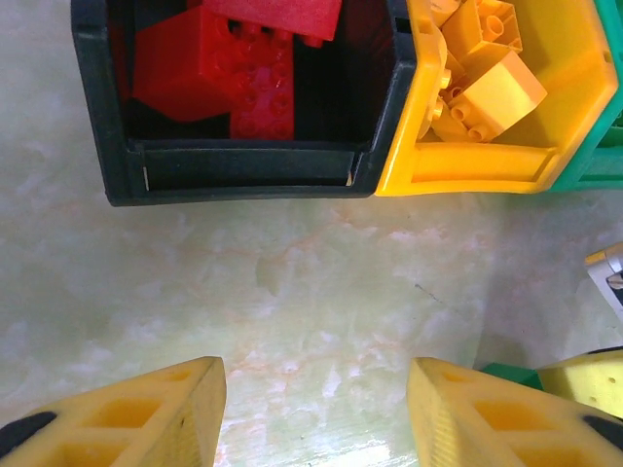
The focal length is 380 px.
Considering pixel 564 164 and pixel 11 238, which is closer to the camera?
pixel 11 238

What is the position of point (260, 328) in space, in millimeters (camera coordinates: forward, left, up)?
(191, 25, -47)

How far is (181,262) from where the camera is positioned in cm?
18.4

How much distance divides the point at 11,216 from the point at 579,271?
0.342m

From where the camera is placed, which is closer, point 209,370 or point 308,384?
point 209,370

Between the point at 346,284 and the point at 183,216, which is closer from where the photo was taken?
the point at 183,216

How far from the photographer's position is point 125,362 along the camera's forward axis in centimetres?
16.8

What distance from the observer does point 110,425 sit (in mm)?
68

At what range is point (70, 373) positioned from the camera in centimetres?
16.1

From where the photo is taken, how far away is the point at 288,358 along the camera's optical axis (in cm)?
19.2

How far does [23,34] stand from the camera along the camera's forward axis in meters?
0.179

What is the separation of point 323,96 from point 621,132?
0.215 metres

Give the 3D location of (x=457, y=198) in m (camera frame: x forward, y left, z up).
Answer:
(0.247, -0.094, 0.022)

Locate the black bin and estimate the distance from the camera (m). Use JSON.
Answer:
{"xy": [244, 175], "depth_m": 0.160}

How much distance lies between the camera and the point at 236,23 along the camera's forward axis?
180mm

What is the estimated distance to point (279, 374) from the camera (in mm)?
189

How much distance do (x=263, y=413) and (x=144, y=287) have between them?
0.083 metres

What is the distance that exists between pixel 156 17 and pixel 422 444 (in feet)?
0.724
